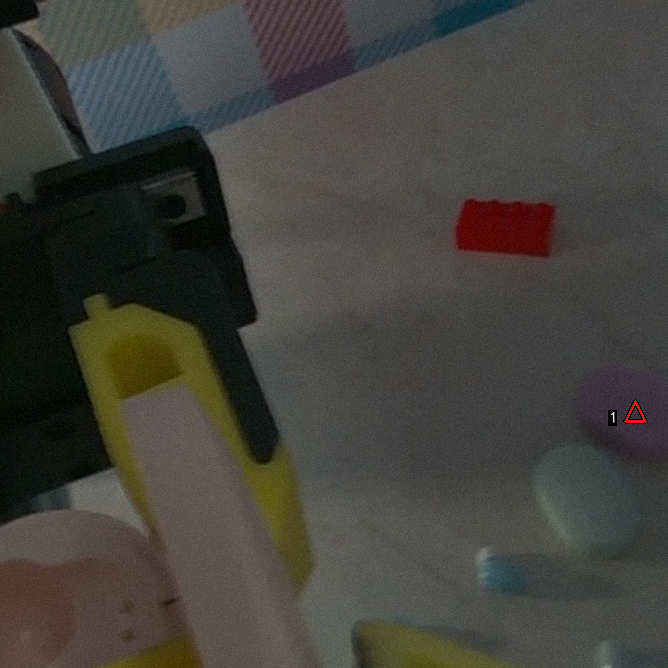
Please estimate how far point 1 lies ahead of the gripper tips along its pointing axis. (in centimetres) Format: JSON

{"answer_cm": 29.5}

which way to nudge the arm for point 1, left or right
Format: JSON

{"answer": "right"}

